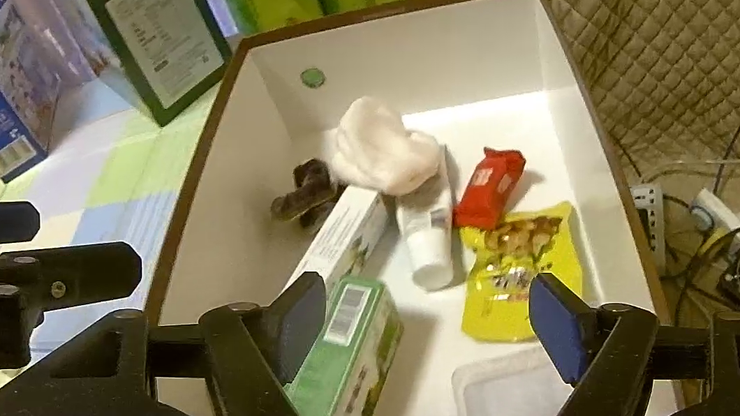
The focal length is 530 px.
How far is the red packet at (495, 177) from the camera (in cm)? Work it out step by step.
True size: about 6.1 cm
Endpoints: (471, 226), (509, 150)
Size in pixels = sqrt((509 - 471)^2 + (226 - 150)^2) = 85 px
Distance from the camera = focal length * true size / size in pixels = 530 * 6.1 / 85 = 38.0 cm
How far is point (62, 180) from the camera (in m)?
0.541
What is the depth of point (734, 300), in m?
0.581
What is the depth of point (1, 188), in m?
0.563
